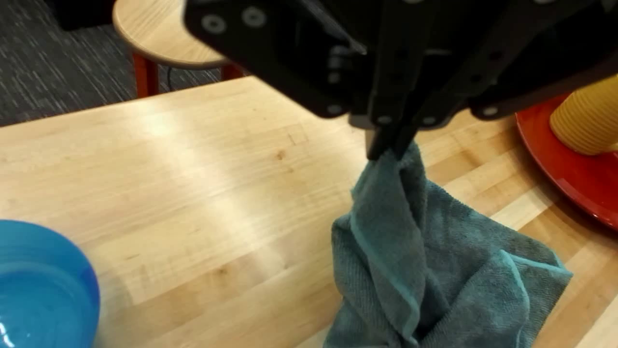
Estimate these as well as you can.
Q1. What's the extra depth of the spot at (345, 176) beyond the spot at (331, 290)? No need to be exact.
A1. 5 cm

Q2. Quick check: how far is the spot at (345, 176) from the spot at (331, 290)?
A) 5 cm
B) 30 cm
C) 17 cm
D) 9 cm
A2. D)

